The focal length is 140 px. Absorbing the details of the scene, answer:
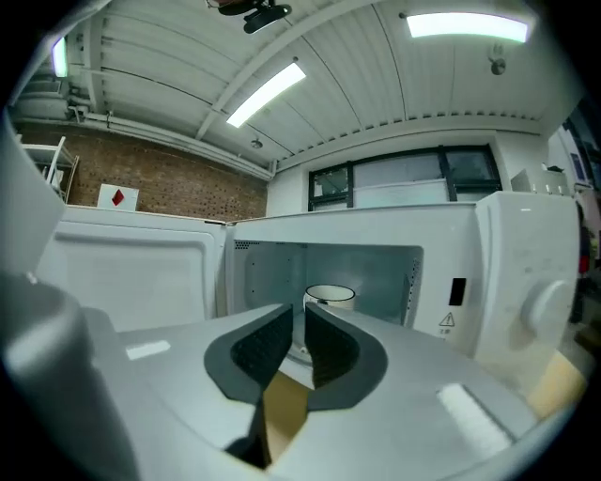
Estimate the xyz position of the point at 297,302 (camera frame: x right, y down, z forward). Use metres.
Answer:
(-0.012, 0.192, 0.404)

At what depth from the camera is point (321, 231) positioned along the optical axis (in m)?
0.147

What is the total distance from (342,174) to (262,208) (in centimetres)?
202.8

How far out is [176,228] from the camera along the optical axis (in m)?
0.182

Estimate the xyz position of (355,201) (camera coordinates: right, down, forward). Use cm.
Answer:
(98.5, -68.4, 245.0)

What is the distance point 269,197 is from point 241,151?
1.256m

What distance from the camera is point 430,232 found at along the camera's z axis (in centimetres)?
8.9

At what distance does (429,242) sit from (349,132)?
2.796m

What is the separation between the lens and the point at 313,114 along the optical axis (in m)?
1.728

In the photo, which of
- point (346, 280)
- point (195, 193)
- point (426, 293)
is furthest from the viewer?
point (195, 193)

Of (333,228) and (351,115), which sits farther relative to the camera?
(351,115)

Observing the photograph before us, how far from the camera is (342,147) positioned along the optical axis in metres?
2.203

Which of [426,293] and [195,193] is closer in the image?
[426,293]

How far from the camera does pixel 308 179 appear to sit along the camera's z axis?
301.2cm

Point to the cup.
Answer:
[329,298]

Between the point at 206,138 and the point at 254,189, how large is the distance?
1543mm

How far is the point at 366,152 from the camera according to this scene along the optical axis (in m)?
2.148

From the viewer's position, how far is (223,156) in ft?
7.785
